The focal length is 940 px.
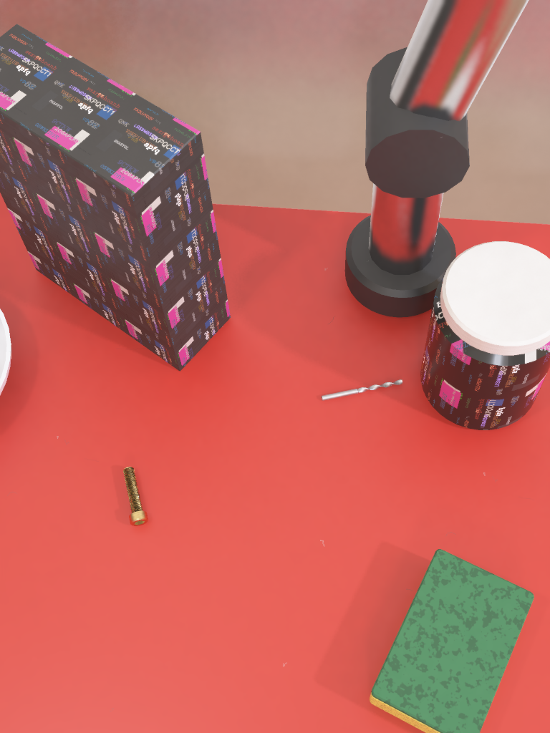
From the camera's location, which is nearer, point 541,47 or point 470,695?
point 470,695

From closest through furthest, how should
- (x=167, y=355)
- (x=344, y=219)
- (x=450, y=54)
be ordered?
(x=450, y=54) → (x=167, y=355) → (x=344, y=219)

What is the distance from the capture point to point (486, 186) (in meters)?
0.880

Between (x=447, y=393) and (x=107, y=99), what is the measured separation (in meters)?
0.289

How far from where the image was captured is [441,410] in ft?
2.160

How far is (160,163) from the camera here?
20.82 inches

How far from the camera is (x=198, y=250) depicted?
0.616 meters

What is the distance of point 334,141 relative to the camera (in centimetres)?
85.0

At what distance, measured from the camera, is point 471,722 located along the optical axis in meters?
0.541

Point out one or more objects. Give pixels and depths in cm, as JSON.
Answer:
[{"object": "sponge", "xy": [452, 648], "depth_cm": 56.2}, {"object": "bolt", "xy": [134, 498], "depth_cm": 64.0}]

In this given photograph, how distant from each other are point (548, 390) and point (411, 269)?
5.18 inches

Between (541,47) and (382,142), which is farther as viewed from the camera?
(541,47)

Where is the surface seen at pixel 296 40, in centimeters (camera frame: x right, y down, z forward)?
(1.8, -26.2, 75.3)

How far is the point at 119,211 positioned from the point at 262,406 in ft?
0.647

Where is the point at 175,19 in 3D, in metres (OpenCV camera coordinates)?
(-0.079, -0.277, 0.748)

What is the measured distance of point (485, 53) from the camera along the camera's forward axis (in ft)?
1.654

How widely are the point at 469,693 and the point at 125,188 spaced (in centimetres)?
35.2

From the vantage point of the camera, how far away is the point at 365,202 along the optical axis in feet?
3.022
